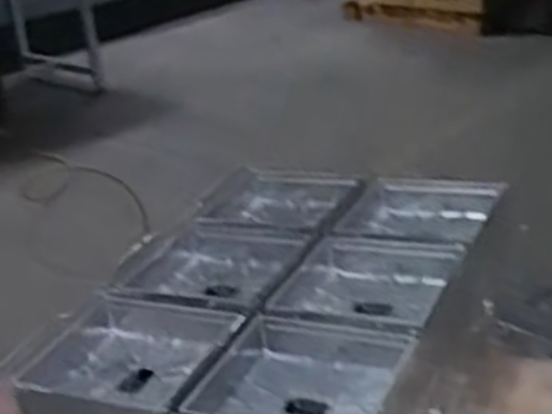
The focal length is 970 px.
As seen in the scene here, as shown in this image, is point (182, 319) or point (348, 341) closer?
point (348, 341)

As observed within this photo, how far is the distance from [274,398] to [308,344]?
0.064 metres

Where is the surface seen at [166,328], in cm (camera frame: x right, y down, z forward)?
(-9.8, 10.9, 86.0)

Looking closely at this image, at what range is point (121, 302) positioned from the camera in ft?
2.838

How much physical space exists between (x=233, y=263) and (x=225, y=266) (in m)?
0.019

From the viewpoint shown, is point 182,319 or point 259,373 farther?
point 182,319

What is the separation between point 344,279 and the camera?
0.898 metres

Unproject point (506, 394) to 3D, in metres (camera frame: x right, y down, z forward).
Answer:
(0.236, 0.192, 0.985)

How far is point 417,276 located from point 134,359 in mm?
270

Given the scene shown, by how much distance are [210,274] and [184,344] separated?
133 millimetres

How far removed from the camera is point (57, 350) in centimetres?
80.6

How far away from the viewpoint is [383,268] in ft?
2.971

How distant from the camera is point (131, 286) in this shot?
900 mm

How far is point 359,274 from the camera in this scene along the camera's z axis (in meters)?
0.902

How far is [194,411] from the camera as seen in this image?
689 millimetres

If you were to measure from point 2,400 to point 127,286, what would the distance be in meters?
0.176

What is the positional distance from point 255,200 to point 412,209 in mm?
184

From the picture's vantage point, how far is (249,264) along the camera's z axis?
96.7 cm

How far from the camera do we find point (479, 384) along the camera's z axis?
3.259 feet

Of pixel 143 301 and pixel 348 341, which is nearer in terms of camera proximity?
pixel 348 341

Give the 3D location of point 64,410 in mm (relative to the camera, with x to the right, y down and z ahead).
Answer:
(-163, 157, 743)
